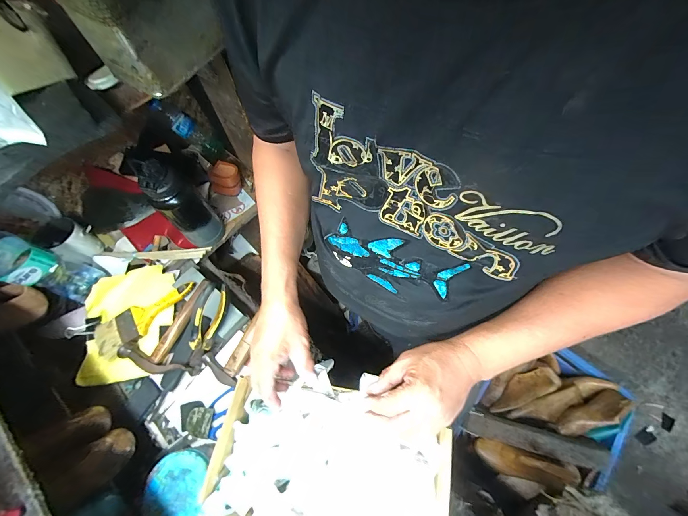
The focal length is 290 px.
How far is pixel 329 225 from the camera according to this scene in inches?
13.05

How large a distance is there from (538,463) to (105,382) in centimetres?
103.6

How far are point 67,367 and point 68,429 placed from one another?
0.189 metres

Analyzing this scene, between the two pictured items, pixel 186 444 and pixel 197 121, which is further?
pixel 197 121

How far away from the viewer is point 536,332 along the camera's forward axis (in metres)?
0.327

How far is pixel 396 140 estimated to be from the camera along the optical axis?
0.223 metres

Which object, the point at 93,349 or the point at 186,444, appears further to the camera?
the point at 93,349

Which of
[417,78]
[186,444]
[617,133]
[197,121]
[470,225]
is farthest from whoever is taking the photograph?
[197,121]

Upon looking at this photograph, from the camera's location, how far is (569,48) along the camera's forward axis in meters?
0.139

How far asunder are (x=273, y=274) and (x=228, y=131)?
1.671 feet

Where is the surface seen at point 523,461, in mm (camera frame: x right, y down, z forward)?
(475, 538, 772)

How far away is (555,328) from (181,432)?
621 millimetres

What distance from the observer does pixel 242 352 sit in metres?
0.565

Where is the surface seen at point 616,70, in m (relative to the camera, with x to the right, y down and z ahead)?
(0.129, -0.089, 0.138)

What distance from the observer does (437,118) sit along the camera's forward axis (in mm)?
196

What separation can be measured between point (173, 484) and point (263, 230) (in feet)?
1.301

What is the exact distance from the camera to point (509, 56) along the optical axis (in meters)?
0.153

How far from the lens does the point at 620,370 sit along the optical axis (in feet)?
3.714

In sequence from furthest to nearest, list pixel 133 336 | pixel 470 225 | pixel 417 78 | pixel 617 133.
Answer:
pixel 133 336, pixel 470 225, pixel 417 78, pixel 617 133

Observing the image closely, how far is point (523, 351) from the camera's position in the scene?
0.333m

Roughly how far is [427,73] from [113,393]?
0.723 meters

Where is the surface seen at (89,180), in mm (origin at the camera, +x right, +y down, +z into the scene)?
(-617, -188, 709)

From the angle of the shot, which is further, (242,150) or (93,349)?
(242,150)
